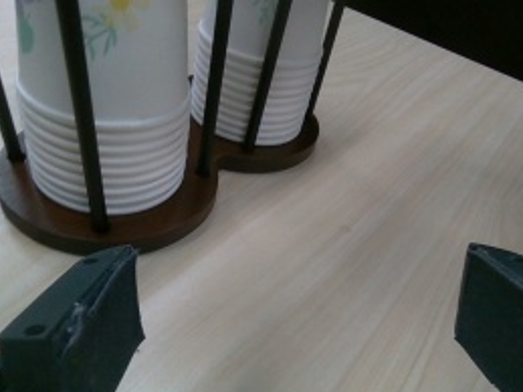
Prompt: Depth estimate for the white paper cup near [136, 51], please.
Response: Roughly 154 mm.

